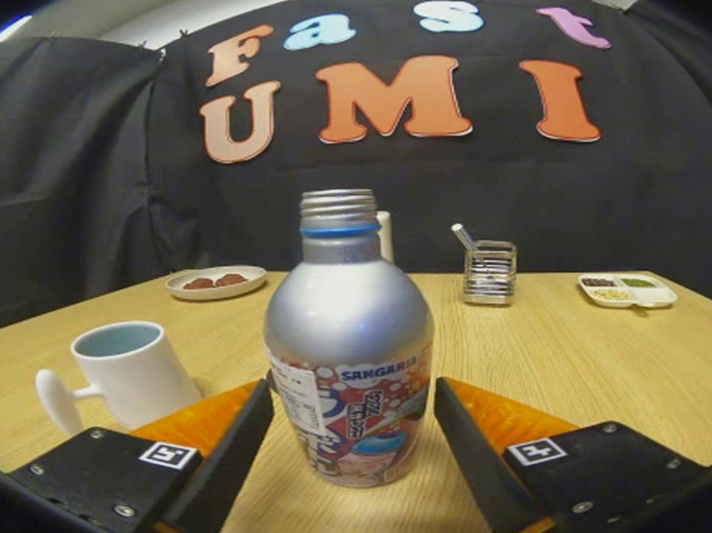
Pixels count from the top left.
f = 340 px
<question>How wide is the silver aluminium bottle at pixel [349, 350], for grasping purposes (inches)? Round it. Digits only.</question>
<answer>3</answer>
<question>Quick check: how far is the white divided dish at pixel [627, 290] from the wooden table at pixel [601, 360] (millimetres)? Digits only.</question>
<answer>263</answer>
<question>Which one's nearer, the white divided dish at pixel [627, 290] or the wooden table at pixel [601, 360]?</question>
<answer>wooden table</answer>
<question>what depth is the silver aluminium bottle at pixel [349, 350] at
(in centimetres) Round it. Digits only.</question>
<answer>12</answer>
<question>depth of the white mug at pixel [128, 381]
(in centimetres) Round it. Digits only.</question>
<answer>18</answer>
